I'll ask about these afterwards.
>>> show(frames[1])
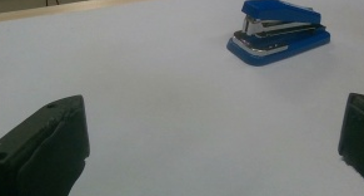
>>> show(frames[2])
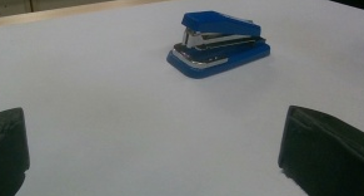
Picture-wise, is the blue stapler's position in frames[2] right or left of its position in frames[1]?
Left
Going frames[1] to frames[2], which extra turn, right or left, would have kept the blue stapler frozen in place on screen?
Left
